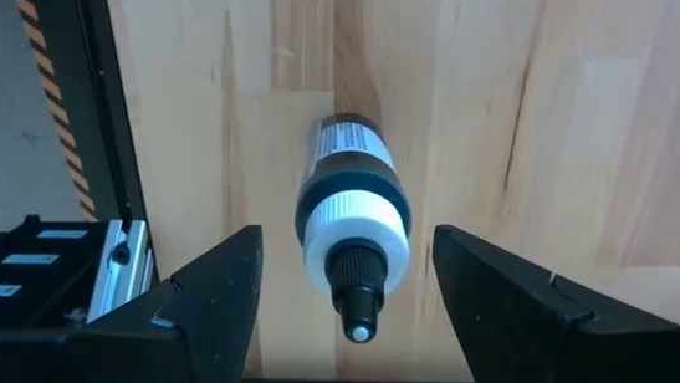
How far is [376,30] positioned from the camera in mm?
172

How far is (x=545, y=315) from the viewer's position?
6.5 cm

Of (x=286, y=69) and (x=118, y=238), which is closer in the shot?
(x=286, y=69)

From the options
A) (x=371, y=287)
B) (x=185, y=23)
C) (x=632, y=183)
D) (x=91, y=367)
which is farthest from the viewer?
(x=632, y=183)

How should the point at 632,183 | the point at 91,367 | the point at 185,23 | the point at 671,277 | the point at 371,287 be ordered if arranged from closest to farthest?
1. the point at 91,367
2. the point at 371,287
3. the point at 185,23
4. the point at 632,183
5. the point at 671,277

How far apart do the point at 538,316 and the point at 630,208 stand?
178 millimetres

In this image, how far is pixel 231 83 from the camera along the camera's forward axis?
179 millimetres

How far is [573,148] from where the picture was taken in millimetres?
193

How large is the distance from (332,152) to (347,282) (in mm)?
52

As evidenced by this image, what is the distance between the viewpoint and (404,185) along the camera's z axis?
7.85 inches

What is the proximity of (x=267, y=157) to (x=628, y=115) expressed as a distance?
16.5 centimetres

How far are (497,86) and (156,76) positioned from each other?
0.153 m

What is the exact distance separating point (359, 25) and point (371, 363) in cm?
18.7

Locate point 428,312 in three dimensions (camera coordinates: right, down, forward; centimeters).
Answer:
(4.8, 6.7, 22.9)

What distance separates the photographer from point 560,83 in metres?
0.181

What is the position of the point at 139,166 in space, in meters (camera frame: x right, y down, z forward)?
(-0.099, -0.013, 0.194)

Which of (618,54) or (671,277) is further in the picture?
(671,277)

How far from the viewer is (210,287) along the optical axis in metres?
0.071

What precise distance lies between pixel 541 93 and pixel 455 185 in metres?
0.055

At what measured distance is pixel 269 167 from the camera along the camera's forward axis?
195 millimetres

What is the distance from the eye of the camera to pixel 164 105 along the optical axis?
0.598 ft

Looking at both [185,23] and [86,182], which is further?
[86,182]

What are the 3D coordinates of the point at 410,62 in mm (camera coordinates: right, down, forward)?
(31, -56, 177)
